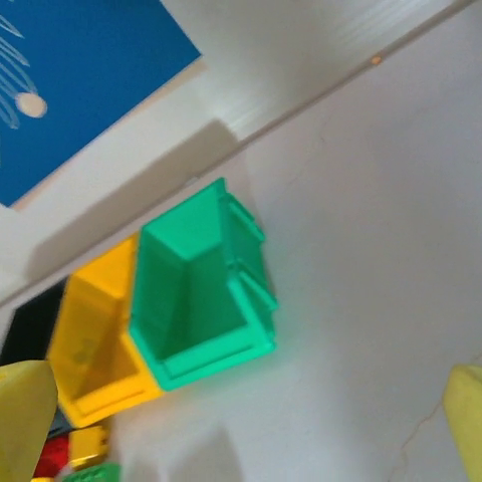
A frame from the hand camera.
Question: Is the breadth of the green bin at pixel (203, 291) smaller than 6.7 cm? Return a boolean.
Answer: false

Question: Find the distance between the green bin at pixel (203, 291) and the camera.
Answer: That's 445 mm.

